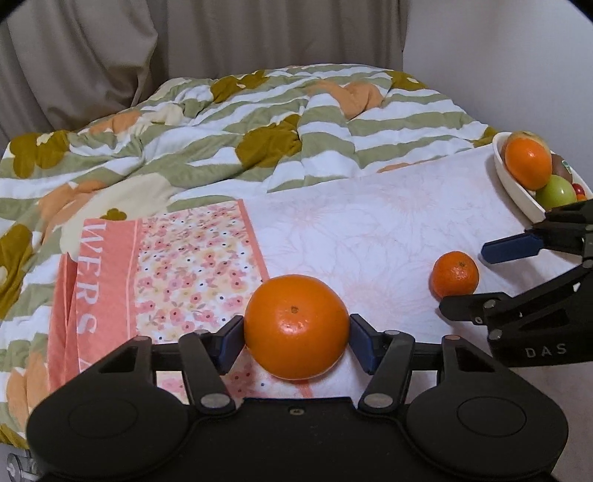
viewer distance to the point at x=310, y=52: 41.1in
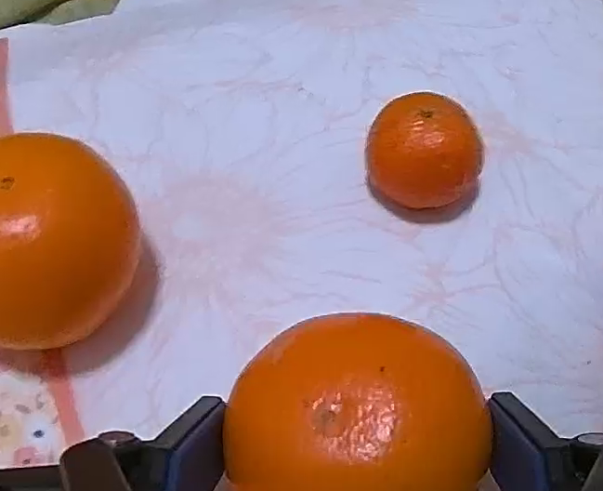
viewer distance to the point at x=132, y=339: 7.4in
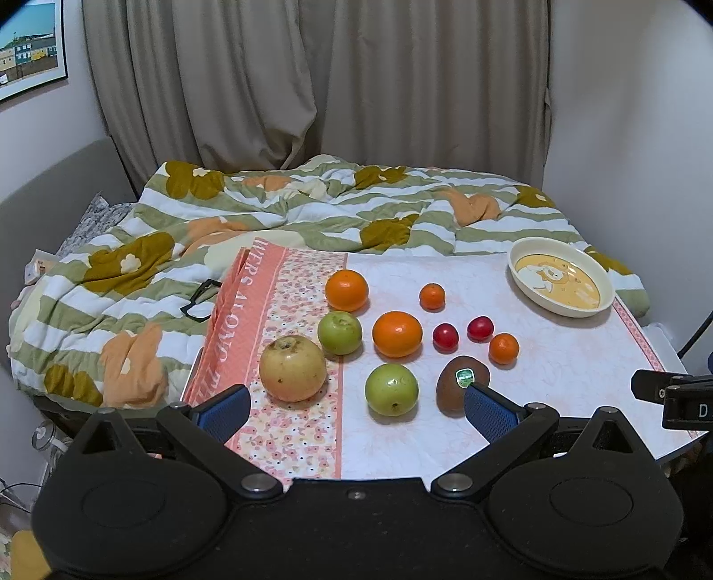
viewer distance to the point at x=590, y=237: 42.3in
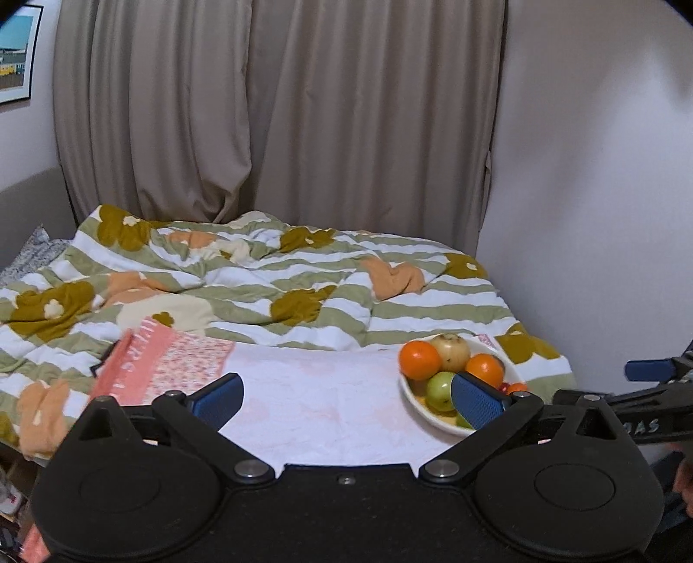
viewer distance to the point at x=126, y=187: 47.7in
